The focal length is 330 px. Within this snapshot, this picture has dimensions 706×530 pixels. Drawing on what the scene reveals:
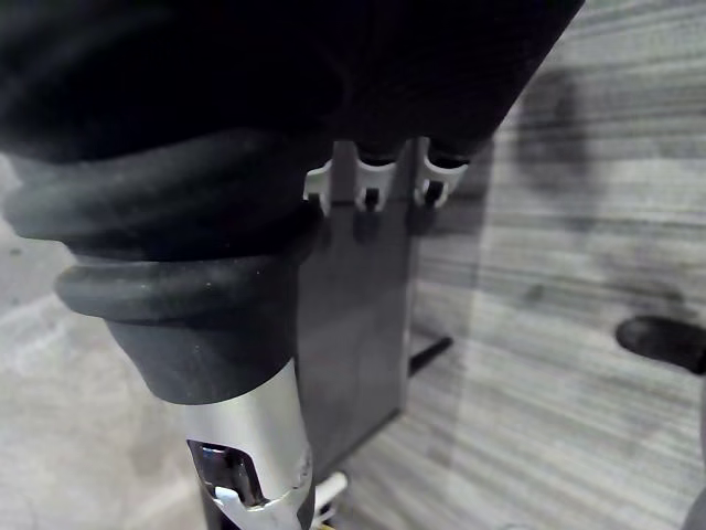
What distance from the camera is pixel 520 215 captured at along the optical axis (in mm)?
569

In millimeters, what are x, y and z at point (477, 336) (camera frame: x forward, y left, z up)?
(681, -271, -123)

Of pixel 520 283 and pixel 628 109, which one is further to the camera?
pixel 520 283

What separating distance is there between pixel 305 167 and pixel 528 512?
910mm

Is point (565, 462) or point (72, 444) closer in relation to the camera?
point (72, 444)

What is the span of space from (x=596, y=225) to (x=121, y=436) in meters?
0.64

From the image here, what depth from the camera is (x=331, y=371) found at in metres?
0.44

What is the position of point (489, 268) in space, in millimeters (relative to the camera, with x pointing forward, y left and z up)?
(630, -273, 14)

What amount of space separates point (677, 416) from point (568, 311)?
20.5 centimetres

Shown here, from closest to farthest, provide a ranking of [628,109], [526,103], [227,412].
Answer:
[227,412]
[628,109]
[526,103]

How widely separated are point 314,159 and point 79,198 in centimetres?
3.7

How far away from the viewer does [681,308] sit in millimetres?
456

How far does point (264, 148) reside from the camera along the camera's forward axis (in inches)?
2.01

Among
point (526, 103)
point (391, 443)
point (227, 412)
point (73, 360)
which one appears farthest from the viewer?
point (391, 443)

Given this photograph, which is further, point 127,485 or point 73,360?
point 127,485

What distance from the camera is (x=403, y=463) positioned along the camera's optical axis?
937mm

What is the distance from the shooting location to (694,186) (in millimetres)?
419

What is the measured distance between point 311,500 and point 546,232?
1.913ft

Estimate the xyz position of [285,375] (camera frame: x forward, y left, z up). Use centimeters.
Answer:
(7.4, 1.3, -2.2)

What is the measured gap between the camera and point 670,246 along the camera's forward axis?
1.473 feet

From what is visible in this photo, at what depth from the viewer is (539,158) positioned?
0.53m

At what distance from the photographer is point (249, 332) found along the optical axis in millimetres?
62

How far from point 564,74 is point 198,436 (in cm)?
63.3
